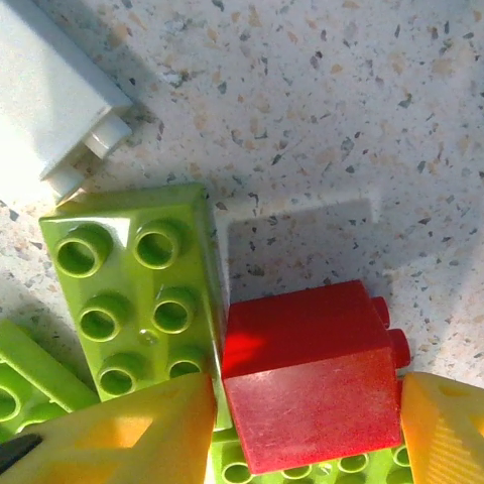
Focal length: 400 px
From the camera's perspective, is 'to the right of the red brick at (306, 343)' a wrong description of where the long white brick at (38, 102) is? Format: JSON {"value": "yes"}
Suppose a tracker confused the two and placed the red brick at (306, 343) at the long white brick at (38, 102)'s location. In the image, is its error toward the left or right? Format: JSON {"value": "left"}
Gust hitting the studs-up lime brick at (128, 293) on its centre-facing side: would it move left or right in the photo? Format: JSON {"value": "left"}
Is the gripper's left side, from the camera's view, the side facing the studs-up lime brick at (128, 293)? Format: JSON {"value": "yes"}
